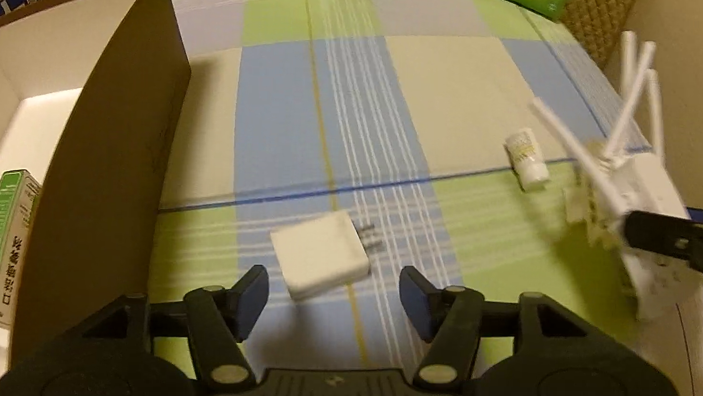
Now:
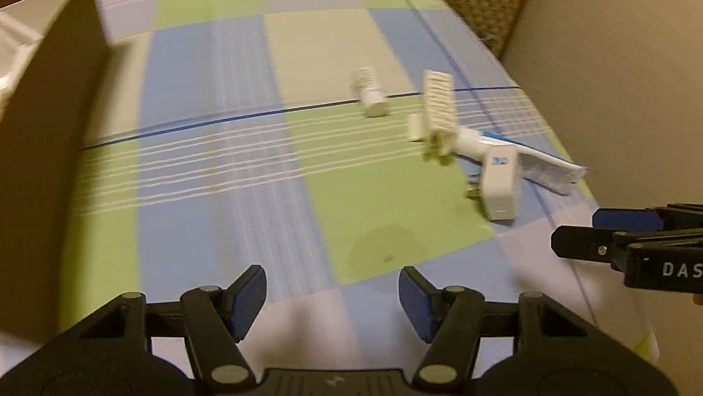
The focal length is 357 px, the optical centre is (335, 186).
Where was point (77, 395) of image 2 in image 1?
on the gripper
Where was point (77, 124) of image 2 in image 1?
[149, 181]
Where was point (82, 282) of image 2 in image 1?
out of view
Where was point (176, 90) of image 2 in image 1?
[284, 138]
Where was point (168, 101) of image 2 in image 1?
[274, 153]
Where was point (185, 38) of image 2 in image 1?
[288, 61]
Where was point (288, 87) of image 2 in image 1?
[428, 144]
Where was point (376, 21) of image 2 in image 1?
[512, 55]
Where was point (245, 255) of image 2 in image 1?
hidden
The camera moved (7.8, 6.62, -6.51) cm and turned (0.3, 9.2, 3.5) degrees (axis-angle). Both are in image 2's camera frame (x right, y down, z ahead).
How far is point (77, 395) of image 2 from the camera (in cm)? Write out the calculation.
In image 1: it moves with the camera, so can't triangulate
Estimated depth ≈ 4.4 cm
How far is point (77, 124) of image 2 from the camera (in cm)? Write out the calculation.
In image 1: (149, 181)
Lens distortion: too large to triangulate
Estimated depth ≈ 27.0 cm
